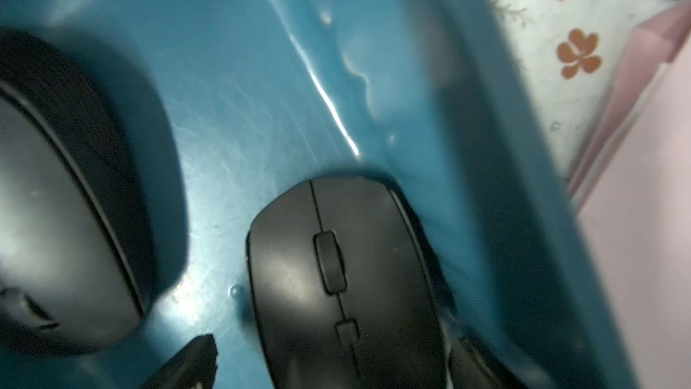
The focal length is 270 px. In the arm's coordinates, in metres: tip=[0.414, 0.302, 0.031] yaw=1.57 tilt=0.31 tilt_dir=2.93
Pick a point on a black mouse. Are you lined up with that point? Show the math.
Black mouse: at (343, 305)
Going straight down, the gripper lands at: (337, 350)
Gap right in the image ≈ 0.002 m
Gap up in the image ≈ 0.018 m
Image right, in the arm's axes = (cos(yaw), sin(yaw)) = (cos(1.57), sin(1.57)) = (0.001, 1.000)
Image up, in the arm's axes = (-sin(yaw), cos(yaw)) = (-1.000, 0.001)
Move = gap right × image right + gap up × image up = 0.002 × (0.001, 1.000) + 0.018 × (-1.000, 0.001) = (-0.018, 0.002) m
Target = tip + move = (0.414, 0.302) + (-0.018, 0.002) = (0.396, 0.304) m
Length of the move = √((-0.018)² + 0.002²) = 0.018 m
Lined up (within 0.02 m)? 0.018 < 0.02, so yes
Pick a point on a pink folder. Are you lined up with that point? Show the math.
Pink folder: at (658, 206)
Going straight down, the gripper lands at: (337, 350)
Gap right in the image ≈ 0.111 m
Gap up in the image ≈ 0.047 m
Image right, in the arm's axes = (cos(yaw), sin(yaw)) = (cos(1.57), sin(1.57)) = (0.001, 1.000)
Image up, in the arm's axes = (-sin(yaw), cos(yaw)) = (-1.000, 0.001)
Move = gap right × image right + gap up × image up = 0.111 × (0.001, 1.000) + 0.047 × (-1.000, 0.001) = (-0.047, 0.111) m
Target = tip + move = (0.414, 0.302) + (-0.047, 0.111) = (0.367, 0.413) m
Length of the move = √((-0.047)² + 0.111²) = 0.121 m
Lined up (within 0.02 m)? 0.121 ≥ 0.02, so no
